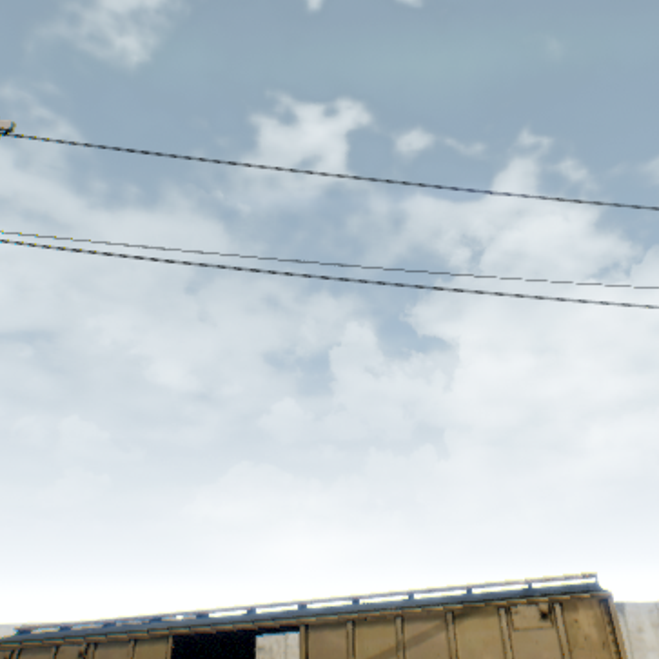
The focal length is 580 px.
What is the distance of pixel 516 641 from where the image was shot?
9.24 meters

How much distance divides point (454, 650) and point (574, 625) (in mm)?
1910

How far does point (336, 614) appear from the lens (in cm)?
1046

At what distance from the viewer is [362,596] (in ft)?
38.4

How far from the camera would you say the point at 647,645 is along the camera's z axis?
18820 millimetres

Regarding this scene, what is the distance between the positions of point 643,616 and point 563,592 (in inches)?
518

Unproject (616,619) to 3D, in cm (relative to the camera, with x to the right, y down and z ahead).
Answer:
(441, 434, 877)

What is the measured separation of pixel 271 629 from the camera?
13.9 m

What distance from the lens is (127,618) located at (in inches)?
529

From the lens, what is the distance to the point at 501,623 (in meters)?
9.37

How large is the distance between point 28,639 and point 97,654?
1.69 m

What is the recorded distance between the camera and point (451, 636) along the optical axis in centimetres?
959

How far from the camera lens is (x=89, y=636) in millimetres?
12053

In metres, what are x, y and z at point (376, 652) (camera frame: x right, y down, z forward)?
(0.88, 5.24, 9.98)

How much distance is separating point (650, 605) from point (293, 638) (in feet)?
38.8

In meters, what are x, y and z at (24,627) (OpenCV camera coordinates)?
(-6.62, 6.53, 14.31)
